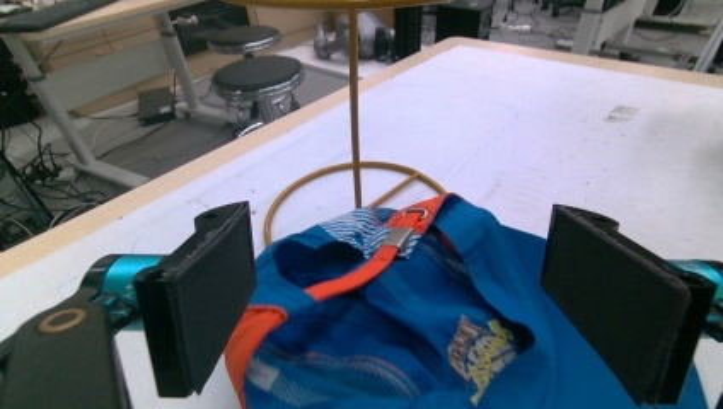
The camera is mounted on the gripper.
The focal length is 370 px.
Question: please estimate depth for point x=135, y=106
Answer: Along the camera's viewing axis, point x=135, y=106 is 218.1 centimeters out.

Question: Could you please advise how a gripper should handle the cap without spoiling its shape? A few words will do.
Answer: Grip the fabric gently, without crushing it.

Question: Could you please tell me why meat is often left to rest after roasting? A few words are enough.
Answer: To help it retain its juices.

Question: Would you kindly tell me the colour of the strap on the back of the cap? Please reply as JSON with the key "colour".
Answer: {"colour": "orange"}

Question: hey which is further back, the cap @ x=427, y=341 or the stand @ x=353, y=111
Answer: Of the cap @ x=427, y=341 and the stand @ x=353, y=111, the one farther from the camera is the stand.

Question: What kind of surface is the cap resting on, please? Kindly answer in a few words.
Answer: A white tabletop.

